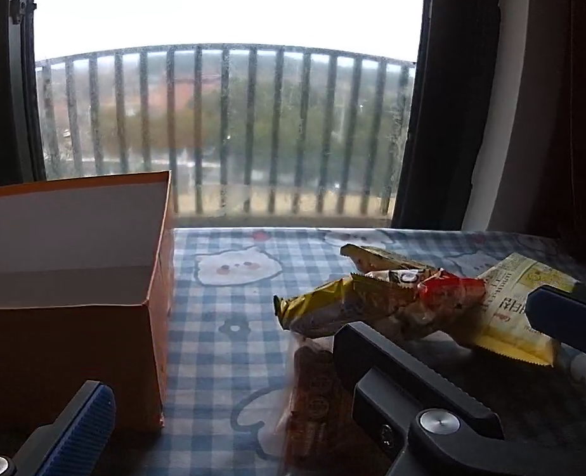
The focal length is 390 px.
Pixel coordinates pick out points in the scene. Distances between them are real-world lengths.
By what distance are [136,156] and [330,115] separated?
1.190 feet

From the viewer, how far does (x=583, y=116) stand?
0.462 m

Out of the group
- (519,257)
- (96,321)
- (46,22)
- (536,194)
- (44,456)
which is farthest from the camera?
(536,194)

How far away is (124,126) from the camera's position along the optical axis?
2.097 feet

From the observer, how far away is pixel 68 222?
379 millimetres

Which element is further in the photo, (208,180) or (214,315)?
(208,180)

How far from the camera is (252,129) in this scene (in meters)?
0.685

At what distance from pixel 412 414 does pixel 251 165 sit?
680 millimetres

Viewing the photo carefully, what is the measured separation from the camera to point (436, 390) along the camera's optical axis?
65 mm

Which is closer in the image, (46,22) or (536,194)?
(46,22)

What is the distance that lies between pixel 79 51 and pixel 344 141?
51.4 cm

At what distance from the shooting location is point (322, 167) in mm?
739

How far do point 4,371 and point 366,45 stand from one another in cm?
69.9

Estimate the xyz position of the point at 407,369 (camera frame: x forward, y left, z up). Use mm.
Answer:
(72, -23, -26)

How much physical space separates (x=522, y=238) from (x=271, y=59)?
524 mm

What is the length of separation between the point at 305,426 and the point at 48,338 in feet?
0.540

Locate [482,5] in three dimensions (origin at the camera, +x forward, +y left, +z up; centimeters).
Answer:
(53.7, -33.4, 41.3)

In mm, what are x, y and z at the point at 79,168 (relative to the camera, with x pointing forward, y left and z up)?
(655, 400, 140)

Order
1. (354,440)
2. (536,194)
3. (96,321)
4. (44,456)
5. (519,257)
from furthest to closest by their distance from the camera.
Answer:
1. (536,194)
2. (519,257)
3. (354,440)
4. (96,321)
5. (44,456)

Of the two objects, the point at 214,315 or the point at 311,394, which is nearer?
the point at 311,394

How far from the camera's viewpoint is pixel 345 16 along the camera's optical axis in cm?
60.8

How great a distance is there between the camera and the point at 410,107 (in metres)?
0.694

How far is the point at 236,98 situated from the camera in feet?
2.143
